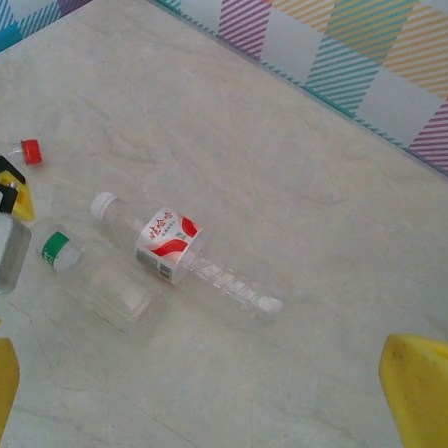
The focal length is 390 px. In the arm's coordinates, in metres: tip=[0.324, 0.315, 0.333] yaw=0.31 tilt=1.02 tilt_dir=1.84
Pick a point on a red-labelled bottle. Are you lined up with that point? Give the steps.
Red-labelled bottle: at (169, 241)
Going straight down, the gripper lands at: (176, 429)
Offset right in the image ~ -0.009 m
Offset up in the image ~ 0.158 m
Image right, in the arm's axes = (cos(yaw), sin(yaw)) = (cos(0.31), sin(0.31)) = (0.952, 0.305)
Image up, in the arm's axes = (-sin(yaw), cos(yaw)) = (-0.305, 0.952)
Move = offset right * image right + offset up * image up = -0.009 * (0.952, 0.305) + 0.158 * (-0.305, 0.952) = (-0.057, 0.148) m
Target = tip + move = (0.324, 0.315) + (-0.057, 0.148) = (0.267, 0.463) m
Length of the move = sqrt((-0.057)**2 + 0.148**2) = 0.159 m
Lined up (within 0.02 m)? 0.159 >= 0.02, so no
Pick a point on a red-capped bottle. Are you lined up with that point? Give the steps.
Red-capped bottle: at (30, 150)
Going straight down, the gripper lands at: (176, 429)
Offset right in the image ~ -0.181 m
Offset up in the image ~ 0.294 m
Image right, in the arm's axes = (cos(yaw), sin(yaw)) = (cos(0.31), sin(0.31)) = (0.952, 0.305)
Image up, in the arm's axes = (-sin(yaw), cos(yaw)) = (-0.305, 0.952)
Move = offset right * image right + offset up * image up = -0.181 * (0.952, 0.305) + 0.294 * (-0.305, 0.952) = (-0.262, 0.225) m
Target = tip + move = (0.324, 0.315) + (-0.262, 0.225) = (0.062, 0.540) m
Length of the move = sqrt((-0.262)**2 + 0.225**2) = 0.345 m
Lined up (within 0.02 m)? 0.345 >= 0.02, so no
